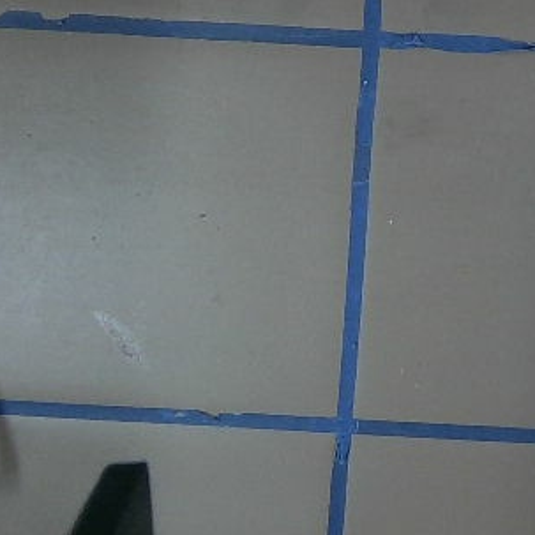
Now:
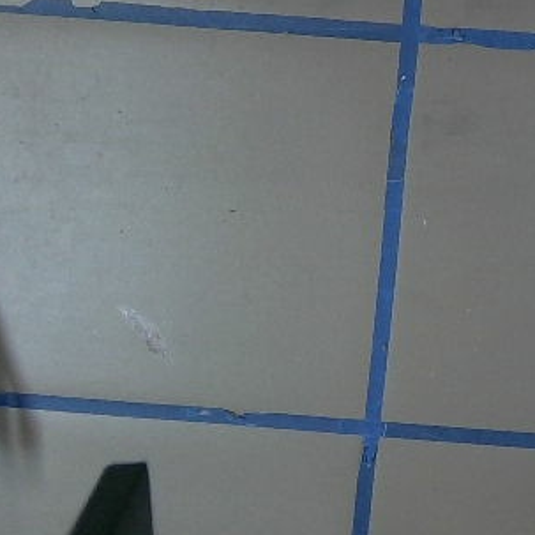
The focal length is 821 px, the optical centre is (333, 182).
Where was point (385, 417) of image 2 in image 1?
[357, 415]
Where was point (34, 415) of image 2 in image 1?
[10, 421]
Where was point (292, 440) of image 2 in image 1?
[266, 440]
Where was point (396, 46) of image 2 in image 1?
[358, 52]
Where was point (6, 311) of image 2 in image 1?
out of view
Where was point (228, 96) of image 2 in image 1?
[196, 103]
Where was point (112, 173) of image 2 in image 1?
[84, 181]
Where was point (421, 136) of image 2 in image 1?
[384, 139]
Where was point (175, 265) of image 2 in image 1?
[148, 270]
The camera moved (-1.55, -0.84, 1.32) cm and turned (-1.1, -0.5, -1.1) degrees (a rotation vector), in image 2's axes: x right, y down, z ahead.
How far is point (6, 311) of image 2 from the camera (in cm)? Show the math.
In image 1: out of view, so can't triangulate
Depth ≈ 49.4 cm
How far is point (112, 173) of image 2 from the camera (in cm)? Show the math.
In image 1: (84, 181)
Lens distortion: small
With the camera's turn undone = (84, 181) rotated by (1.1, 0.5, 1.1) degrees = (92, 161)
Shift in x = 92 - 112 = -20 px
Pixels from centre = 92 - 333 = -241 px
Depth = (focal length · move right - pixels from centre · move ahead) / shift = (821 · (-1.55) - (-241) · 1.32) / (-20) = (-1272.55 - (-318.12)) / (-20) = -954.43 / (-20) = 47.7 cm
